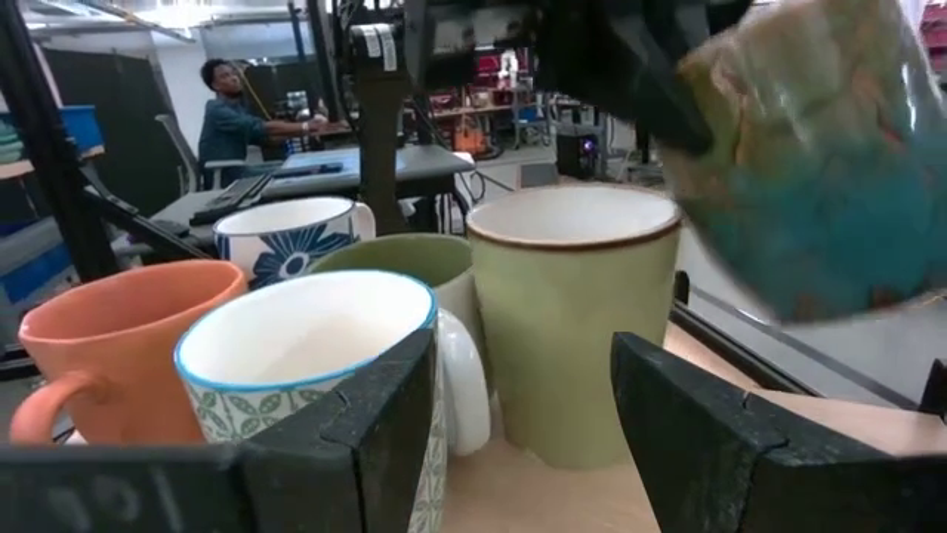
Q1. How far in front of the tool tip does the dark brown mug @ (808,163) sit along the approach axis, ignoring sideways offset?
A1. That'd be 76 millimeters.

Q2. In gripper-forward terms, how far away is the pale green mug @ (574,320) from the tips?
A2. Around 64 millimeters to go.

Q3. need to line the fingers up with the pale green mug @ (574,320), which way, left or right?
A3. Right, as far as I can tell.

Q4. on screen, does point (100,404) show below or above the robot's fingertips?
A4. In the image, point (100,404) is below the robot's fingertips.

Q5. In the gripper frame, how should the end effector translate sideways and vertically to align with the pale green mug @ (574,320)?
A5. Shift 26 millimeters right and 24 millimeters down.

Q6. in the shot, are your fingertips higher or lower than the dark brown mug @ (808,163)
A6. The fingertips are lower in the shot.

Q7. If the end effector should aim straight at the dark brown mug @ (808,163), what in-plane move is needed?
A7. Approximately 108 millimeters right and 32 millimeters up.

